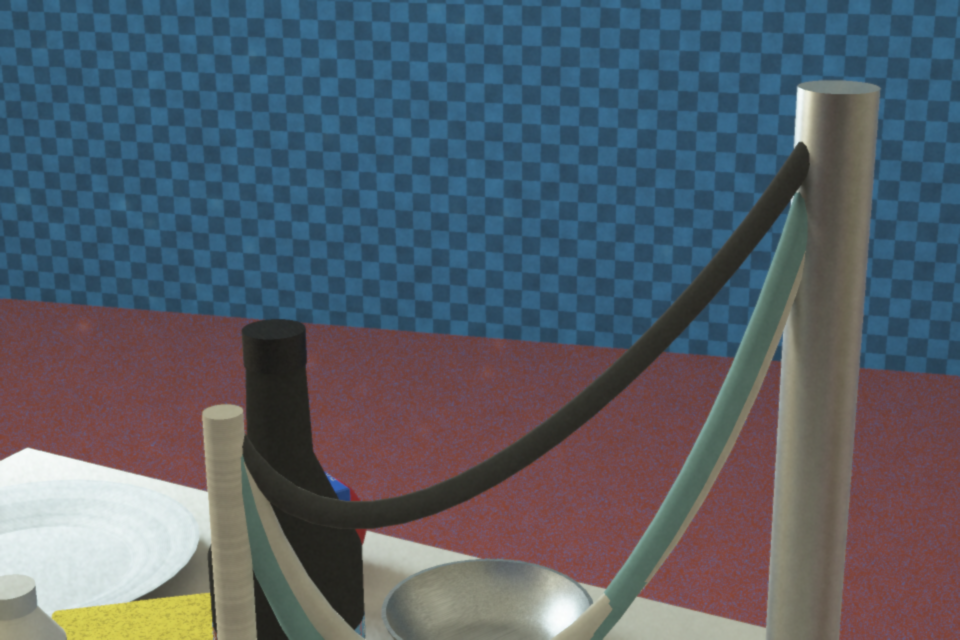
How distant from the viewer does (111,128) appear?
437.0 centimetres

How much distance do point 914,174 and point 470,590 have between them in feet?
9.899

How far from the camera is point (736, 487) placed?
3314mm

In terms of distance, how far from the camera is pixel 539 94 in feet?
13.167

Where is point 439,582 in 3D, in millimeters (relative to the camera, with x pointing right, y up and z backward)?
(-28, -181, -1062)

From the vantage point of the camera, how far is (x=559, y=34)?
155.54 inches

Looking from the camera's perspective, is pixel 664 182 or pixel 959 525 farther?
pixel 664 182

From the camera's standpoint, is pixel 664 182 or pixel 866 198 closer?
pixel 866 198

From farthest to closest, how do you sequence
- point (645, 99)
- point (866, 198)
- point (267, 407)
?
point (645, 99) > point (267, 407) > point (866, 198)

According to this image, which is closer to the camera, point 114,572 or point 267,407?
point 267,407

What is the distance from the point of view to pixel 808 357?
1.726 feet

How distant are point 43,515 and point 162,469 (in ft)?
7.408

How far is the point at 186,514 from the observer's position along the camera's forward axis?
1.178 m

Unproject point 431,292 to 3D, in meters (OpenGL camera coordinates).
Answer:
(-0.135, 0.076, -4.267)

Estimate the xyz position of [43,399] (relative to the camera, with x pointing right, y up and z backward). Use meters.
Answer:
(-1.092, -0.199, -3.842)

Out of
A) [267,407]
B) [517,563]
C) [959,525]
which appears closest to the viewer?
[267,407]

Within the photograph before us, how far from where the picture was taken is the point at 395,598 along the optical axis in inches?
40.53

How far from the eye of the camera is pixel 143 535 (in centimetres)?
117.1

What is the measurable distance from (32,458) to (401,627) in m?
0.470

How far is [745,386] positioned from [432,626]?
0.562 m

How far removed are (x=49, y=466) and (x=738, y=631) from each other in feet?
2.020

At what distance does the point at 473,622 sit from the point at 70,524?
351 mm

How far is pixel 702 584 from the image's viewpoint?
2.902 metres
